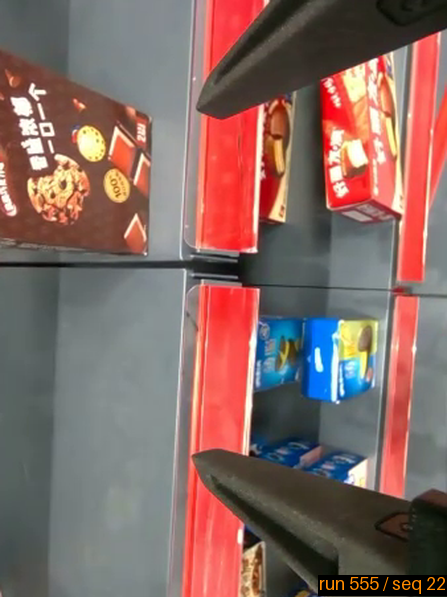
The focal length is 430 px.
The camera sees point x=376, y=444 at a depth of 62 centimetres.
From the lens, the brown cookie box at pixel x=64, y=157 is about 25 centimetres away.
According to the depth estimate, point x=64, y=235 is 25 centimetres from the camera.
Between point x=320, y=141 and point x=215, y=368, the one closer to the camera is point x=215, y=368.
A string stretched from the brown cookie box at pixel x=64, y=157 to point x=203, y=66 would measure 11 centimetres.
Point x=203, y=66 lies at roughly 28 centimetres from the camera.
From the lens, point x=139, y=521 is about 29 centimetres away.
